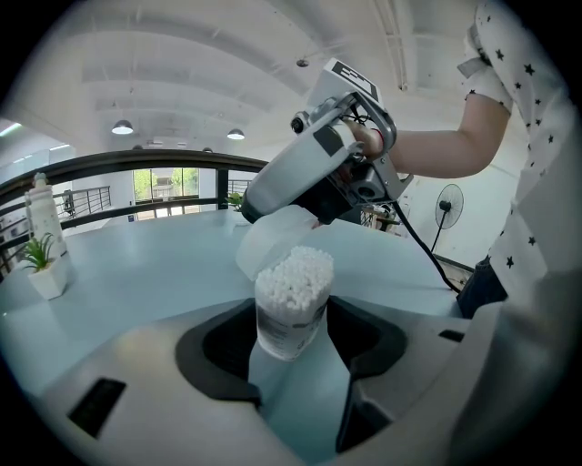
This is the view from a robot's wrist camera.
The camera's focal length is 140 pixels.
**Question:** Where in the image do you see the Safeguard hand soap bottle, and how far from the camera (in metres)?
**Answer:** no Safeguard hand soap bottle visible

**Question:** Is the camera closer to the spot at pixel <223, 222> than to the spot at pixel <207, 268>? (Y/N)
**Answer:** N

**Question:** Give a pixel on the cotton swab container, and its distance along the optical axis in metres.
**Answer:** <292, 306>, 0.067 m

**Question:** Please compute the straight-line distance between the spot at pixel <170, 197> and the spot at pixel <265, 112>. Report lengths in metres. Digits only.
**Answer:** 4.994

